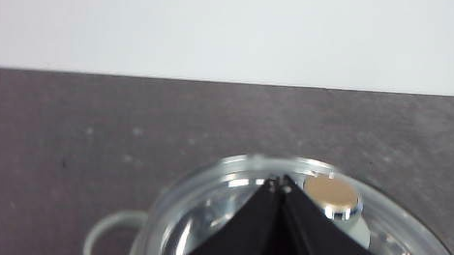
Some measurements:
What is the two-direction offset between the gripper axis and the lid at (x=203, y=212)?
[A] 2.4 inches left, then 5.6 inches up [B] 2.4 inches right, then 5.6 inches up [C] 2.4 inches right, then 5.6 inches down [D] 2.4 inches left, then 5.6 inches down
D

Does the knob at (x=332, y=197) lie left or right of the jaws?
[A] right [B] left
A

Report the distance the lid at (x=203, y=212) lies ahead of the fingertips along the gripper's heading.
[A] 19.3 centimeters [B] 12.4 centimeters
A

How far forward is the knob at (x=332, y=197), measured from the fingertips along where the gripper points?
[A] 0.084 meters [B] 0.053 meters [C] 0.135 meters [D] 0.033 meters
C

